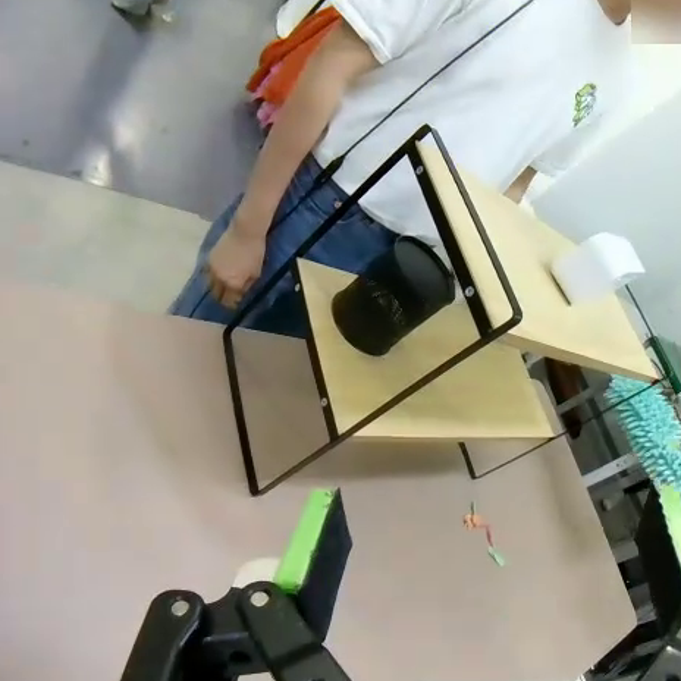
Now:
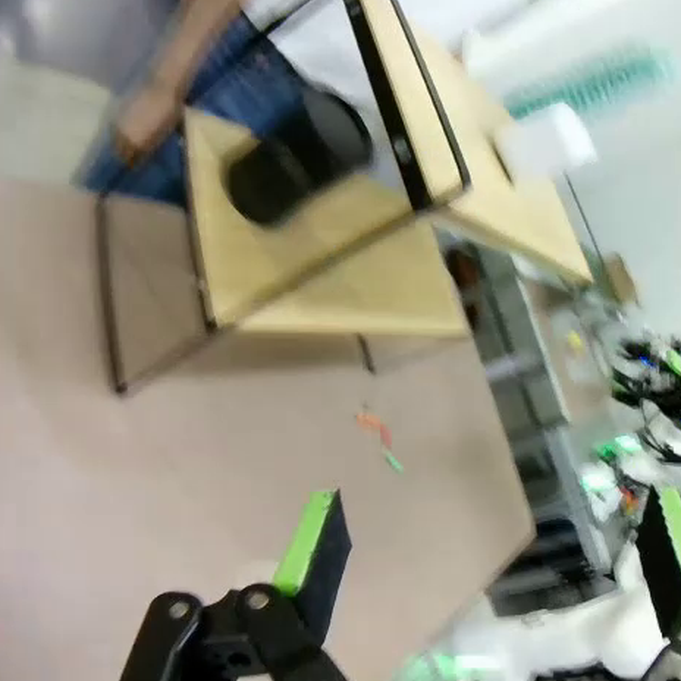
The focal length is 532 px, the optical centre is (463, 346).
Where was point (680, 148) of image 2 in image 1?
out of view
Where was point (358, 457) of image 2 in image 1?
[463, 551]
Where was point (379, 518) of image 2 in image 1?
[482, 605]
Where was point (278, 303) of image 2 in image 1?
[385, 416]
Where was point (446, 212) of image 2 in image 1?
[508, 337]
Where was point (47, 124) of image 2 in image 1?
[155, 259]
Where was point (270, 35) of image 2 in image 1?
[361, 201]
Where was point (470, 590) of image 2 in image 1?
[570, 673]
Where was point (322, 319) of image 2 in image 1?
[423, 428]
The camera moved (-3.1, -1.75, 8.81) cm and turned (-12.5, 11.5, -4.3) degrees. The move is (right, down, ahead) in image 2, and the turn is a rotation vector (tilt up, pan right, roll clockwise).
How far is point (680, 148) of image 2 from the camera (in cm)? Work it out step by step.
Match in image 1: out of view, so can't triangulate
Depth by eye: about 322.9 cm
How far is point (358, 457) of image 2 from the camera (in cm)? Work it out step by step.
Match in image 1: (463, 551)
Lens distortion: too large to triangulate
Depth by eye: about 66.8 cm
